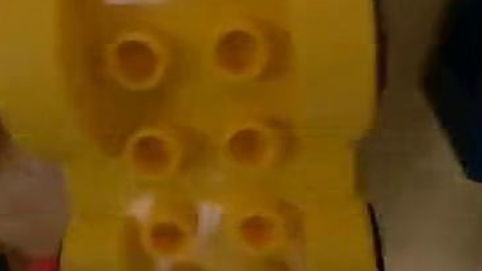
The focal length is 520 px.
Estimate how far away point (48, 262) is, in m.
0.124
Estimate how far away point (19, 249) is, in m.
0.125
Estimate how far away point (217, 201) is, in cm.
9.2
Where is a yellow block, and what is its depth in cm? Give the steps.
Position in the image: (182, 39)
Edge pixels: (56, 158), (368, 124)
Apparent size = sqrt((368 - 56)^2 + (158 - 124)^2) = 314 px
Real size ≈ 5.3 cm
Distance = focal length * real size / apparent size = 520 * 5.3 / 314 = 8.8 cm
